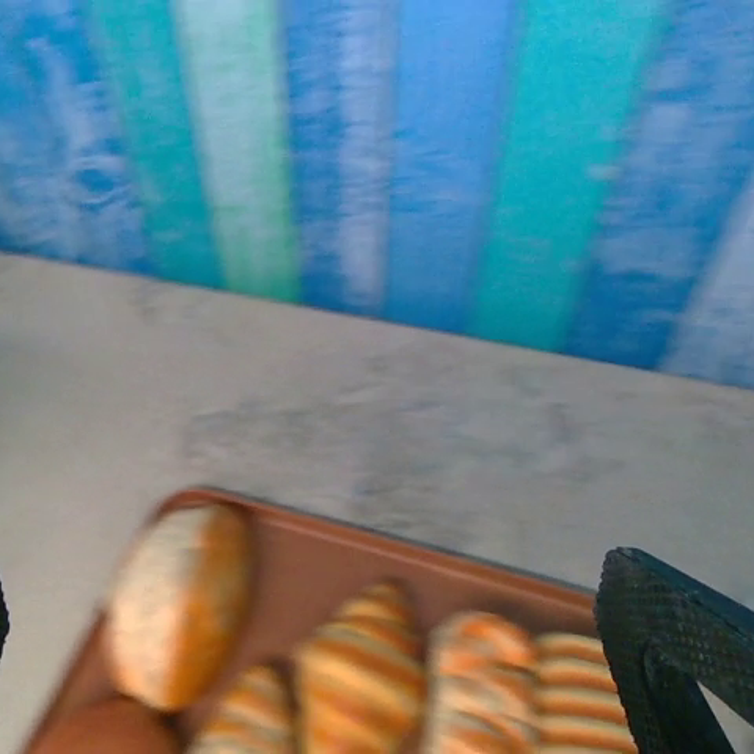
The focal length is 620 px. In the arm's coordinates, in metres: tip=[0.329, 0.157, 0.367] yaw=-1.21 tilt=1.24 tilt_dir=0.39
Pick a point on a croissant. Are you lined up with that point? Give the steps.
Croissant: at (252, 718)
Spot straight below the gripper: below the picture
Gap right in the picture: about -0.055 m
Gap up in the picture: about 0.060 m
Picture right, in the arm's axes = (cos(yaw), sin(yaw)) = (cos(-1.21), sin(-1.21)) = (0.353, -0.936)
Picture up, in the arm's axes = (-sin(yaw), cos(yaw)) = (0.936, 0.353)
Move = gap right * picture right + gap up * picture up = -0.055 * (0.353, -0.936) + 0.060 * (0.936, 0.353) = (0.037, 0.073) m
Goal = tip + move = (0.329, 0.157) + (0.037, 0.073) = (0.366, 0.230) m
Distance to move = sqrt(0.037^2 + 0.073^2) = 0.082 m
Lined up (within 0.02 m)? 0.082 >= 0.02, so no
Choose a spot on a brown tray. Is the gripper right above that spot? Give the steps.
Brown tray: at (314, 561)
Spot straight below the gripper: below the picture
Gap right in the picture: about -0.017 m
Gap up in the picture: about 0.179 m
Picture right, in the arm's axes = (cos(yaw), sin(yaw)) = (cos(-1.21), sin(-1.21)) = (0.353, -0.936)
Picture up, in the arm's axes = (-sin(yaw), cos(yaw)) = (0.936, 0.353)
Move = gap right * picture right + gap up * picture up = -0.017 * (0.353, -0.936) + 0.179 * (0.936, 0.353) = (0.162, 0.079) m
Goal = tip + move = (0.329, 0.157) + (0.162, 0.079) = (0.491, 0.236) m
Distance to move = sqrt(0.162^2 + 0.079^2) = 0.180 m
Lined up (within 0.02 m)? 0.180 >= 0.02, so no
